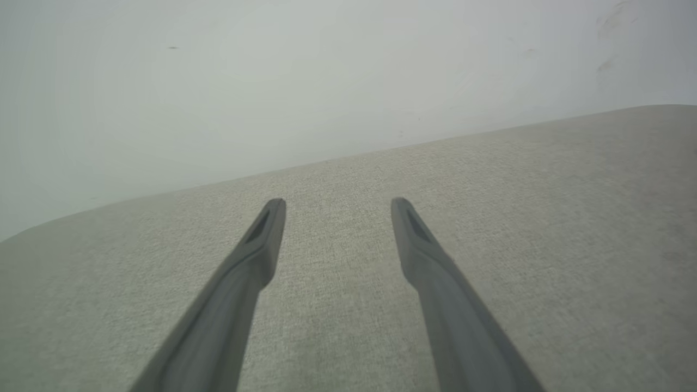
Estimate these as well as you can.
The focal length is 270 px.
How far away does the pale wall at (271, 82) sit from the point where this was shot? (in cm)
The pale wall at (271, 82) sits about 46.3 cm away.
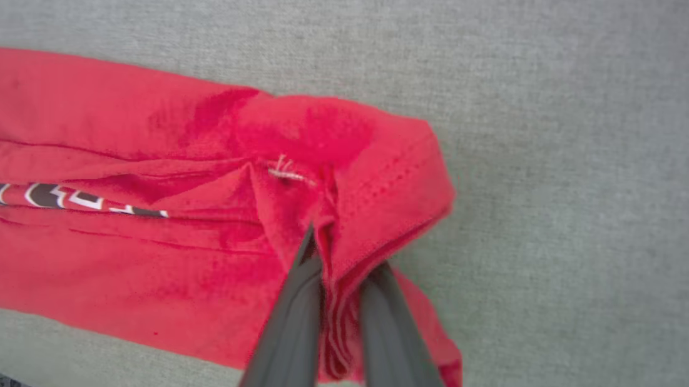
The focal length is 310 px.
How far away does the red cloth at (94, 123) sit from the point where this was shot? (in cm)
The red cloth at (94, 123) sits about 14.7 cm away.
